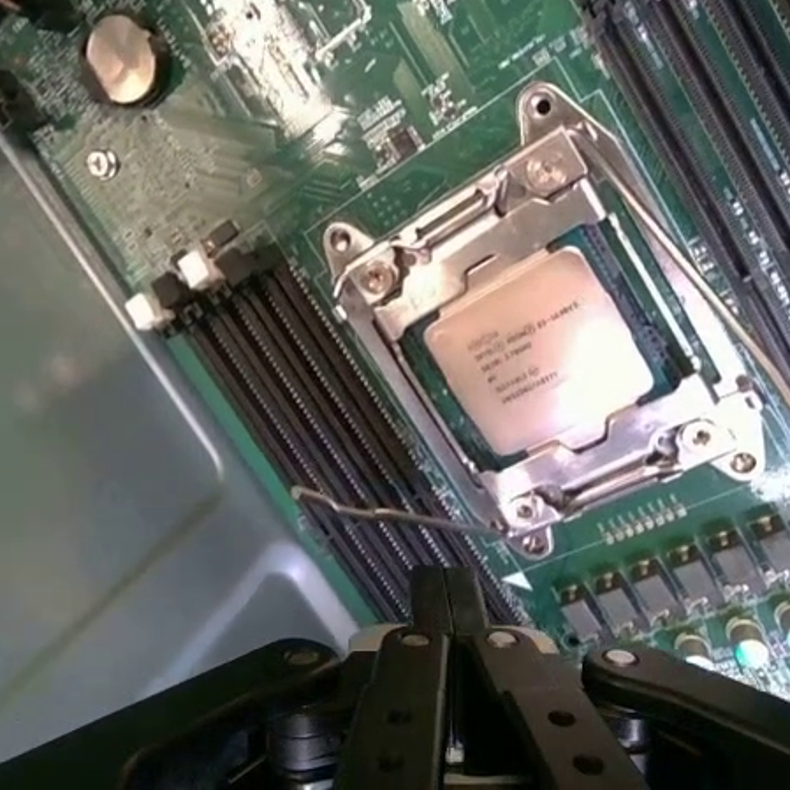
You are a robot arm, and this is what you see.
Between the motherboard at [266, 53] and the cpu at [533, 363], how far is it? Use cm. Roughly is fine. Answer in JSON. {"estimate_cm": 10}
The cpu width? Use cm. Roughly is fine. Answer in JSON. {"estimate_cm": 4}
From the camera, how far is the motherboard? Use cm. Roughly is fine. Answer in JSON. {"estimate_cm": 16}
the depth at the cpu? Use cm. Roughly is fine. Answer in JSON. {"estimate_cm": 16}
